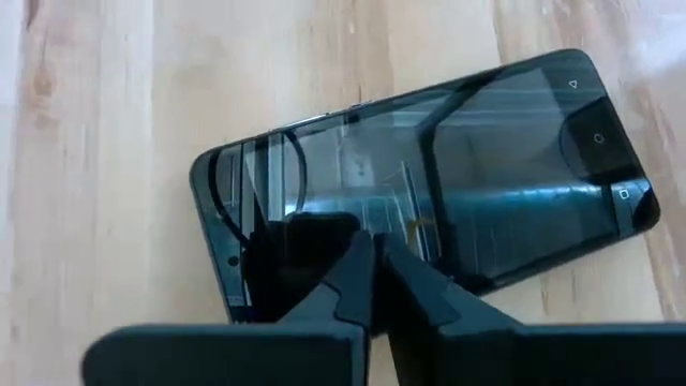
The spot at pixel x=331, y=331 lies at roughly 0.034m from the camera.
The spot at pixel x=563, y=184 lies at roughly 0.127m from the camera.
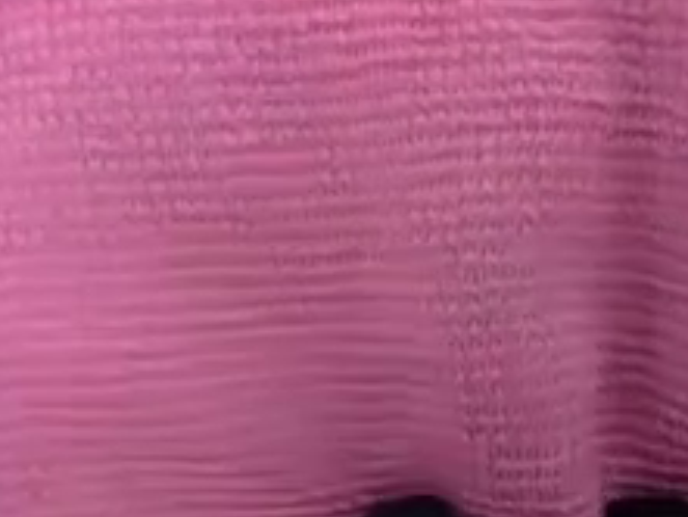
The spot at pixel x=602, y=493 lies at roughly 0.092m from the camera.
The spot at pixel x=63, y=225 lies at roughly 0.100m from the camera.
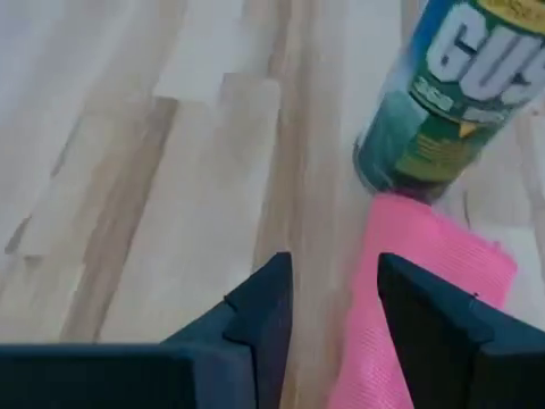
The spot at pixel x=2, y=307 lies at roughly 0.204m from the camera.
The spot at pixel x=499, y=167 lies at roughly 0.253m from the camera.
